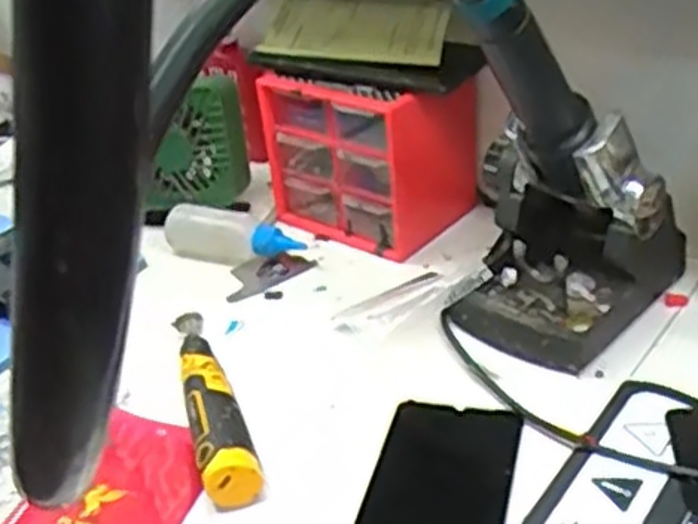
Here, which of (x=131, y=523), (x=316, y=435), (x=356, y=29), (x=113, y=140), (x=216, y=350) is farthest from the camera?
(x=356, y=29)

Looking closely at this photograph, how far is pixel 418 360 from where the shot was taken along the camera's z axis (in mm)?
553

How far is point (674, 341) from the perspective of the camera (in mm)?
553

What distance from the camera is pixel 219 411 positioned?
0.503 metres

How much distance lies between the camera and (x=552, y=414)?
1.680 feet

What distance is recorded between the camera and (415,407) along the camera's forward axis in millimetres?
531

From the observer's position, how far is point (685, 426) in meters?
0.489

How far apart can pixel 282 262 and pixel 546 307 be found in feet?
0.655

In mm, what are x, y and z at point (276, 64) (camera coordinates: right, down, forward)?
(-52, -139, 652)

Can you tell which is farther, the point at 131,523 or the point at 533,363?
the point at 533,363

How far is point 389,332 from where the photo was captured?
57.2cm

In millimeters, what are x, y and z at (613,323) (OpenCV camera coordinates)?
(159, 37, 555)

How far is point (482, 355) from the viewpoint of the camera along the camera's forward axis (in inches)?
21.76

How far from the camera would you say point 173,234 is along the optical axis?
69.1 centimetres

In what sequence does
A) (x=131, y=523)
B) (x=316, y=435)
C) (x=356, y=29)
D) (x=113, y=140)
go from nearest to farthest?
(x=113, y=140) < (x=131, y=523) < (x=316, y=435) < (x=356, y=29)

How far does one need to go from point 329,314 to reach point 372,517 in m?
0.188

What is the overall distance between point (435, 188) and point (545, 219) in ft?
0.311

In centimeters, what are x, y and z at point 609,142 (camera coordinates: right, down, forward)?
(14.4, -6.6, 51.1)

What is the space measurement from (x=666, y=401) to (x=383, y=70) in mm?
283

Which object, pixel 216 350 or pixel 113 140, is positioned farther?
pixel 216 350

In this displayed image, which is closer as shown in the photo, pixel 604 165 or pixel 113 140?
pixel 113 140

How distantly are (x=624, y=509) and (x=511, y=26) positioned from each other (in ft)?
0.783

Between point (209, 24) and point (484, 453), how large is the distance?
271 mm
